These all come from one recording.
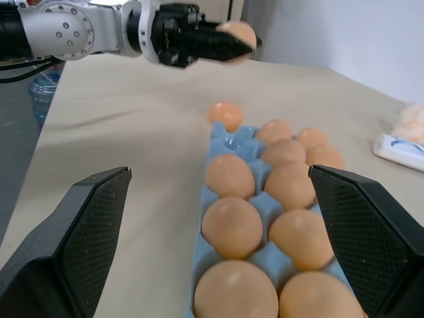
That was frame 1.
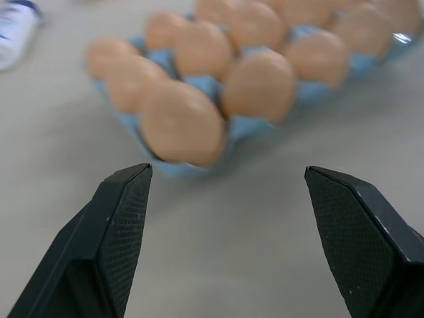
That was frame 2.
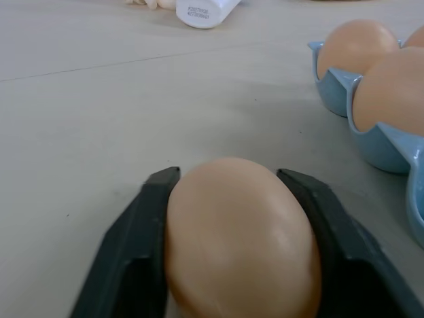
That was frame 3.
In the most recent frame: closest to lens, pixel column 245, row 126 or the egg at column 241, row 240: The egg at column 241, row 240.
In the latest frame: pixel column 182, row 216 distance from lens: 6.8 cm.
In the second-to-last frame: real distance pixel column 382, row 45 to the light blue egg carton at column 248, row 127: 10.3 cm.
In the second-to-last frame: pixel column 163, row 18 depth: 19.3 cm.
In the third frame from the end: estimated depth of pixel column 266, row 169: 24.2 cm.
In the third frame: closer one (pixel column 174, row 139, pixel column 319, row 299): Pixel column 319, row 299.
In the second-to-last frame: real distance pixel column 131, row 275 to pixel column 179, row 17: 17.7 cm.
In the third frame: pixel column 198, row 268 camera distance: 6.1 cm.
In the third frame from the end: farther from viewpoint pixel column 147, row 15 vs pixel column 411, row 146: Pixel column 411, row 146.
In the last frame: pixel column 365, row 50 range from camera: 13.6 cm.
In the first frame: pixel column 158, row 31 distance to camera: 25.9 cm.
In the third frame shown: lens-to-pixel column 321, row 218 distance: 6.8 cm.
